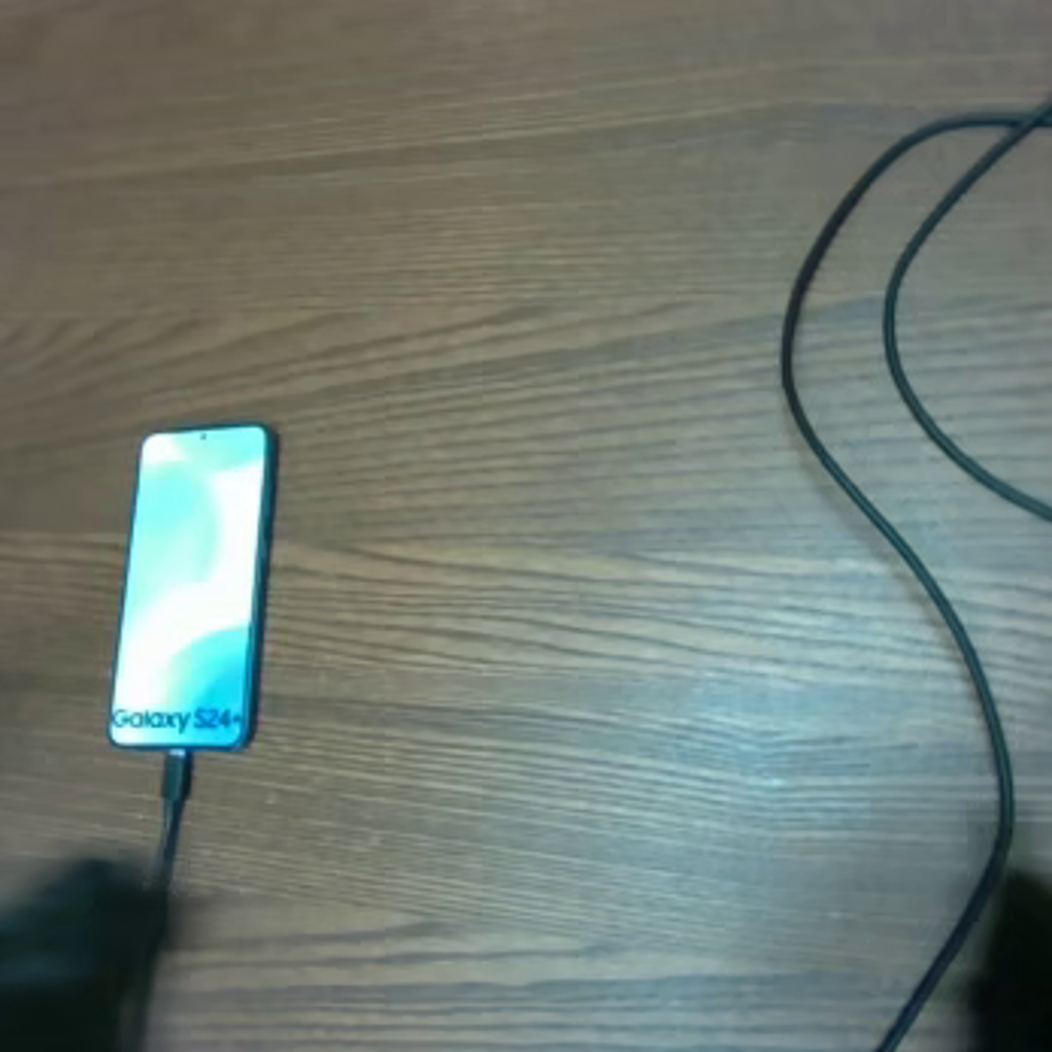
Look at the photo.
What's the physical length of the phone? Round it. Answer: about 16 cm
